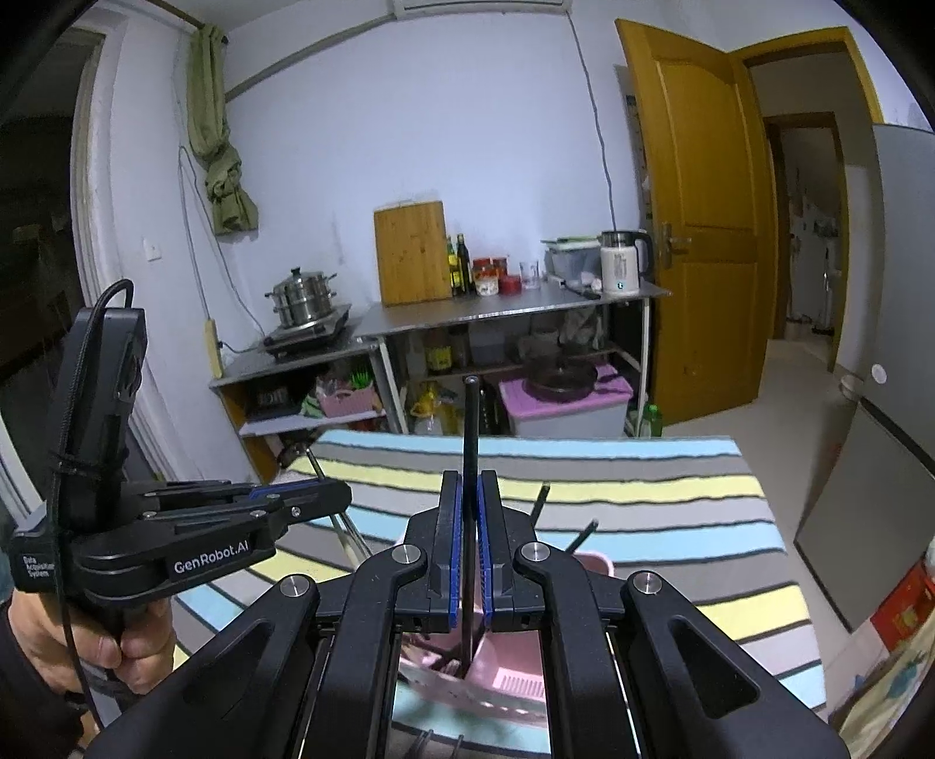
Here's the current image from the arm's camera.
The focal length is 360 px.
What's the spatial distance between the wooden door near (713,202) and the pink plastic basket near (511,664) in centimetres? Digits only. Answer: 170.8
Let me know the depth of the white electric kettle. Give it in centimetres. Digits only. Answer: 112.8
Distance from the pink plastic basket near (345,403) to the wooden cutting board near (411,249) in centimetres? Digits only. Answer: 71.0
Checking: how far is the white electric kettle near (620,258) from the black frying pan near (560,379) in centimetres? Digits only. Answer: 52.8
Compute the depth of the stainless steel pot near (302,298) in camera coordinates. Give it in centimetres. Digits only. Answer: 124.5
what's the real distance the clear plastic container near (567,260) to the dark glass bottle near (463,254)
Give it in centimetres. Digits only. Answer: 44.6
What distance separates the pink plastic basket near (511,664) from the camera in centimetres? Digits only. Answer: 23.4
